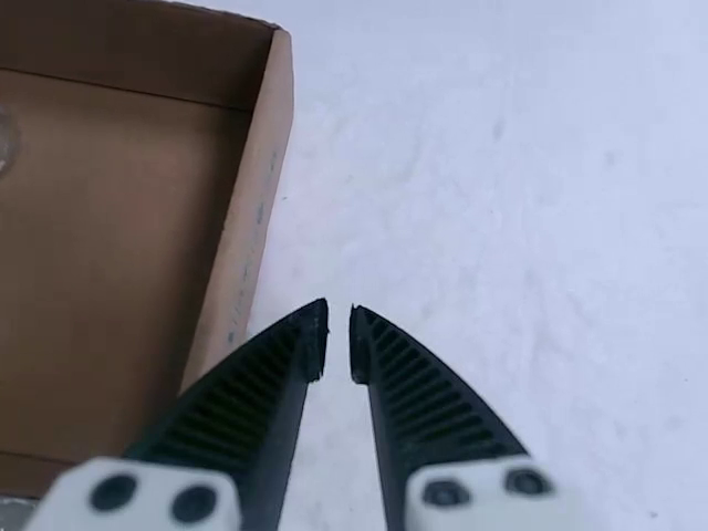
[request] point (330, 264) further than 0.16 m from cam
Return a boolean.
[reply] True
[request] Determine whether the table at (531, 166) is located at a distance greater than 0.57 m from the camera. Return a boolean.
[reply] False
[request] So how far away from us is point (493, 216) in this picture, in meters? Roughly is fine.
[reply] 0.23
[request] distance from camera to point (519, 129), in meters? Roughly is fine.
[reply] 0.25
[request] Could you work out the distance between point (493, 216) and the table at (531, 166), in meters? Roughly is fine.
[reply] 0.04
